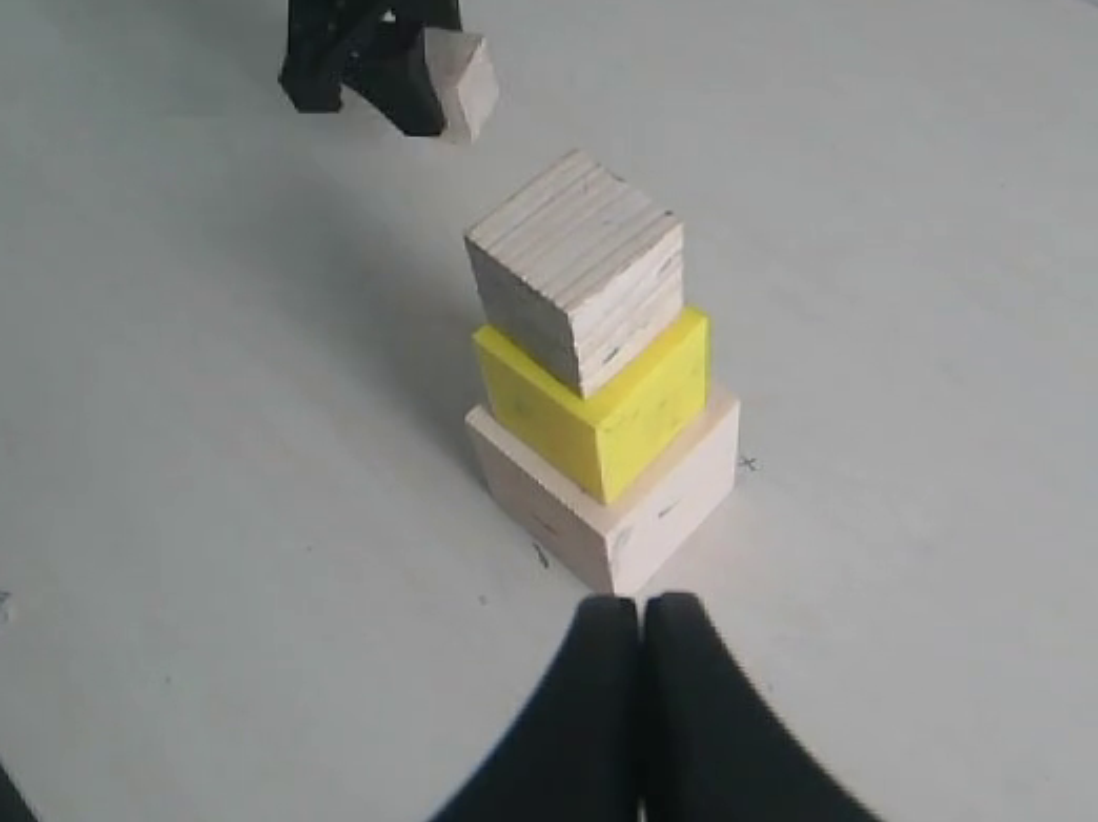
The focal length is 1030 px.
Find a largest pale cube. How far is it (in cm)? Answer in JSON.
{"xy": [684, 503], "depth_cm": 44.2}
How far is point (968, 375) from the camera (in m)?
0.515
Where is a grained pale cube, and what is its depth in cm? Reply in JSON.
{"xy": [573, 268], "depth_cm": 31.9}
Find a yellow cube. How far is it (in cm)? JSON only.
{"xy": [615, 419], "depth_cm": 35.4}
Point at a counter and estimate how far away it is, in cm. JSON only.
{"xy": [968, 341], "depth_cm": 52.5}
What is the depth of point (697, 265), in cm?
56.1
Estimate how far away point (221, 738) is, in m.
0.441
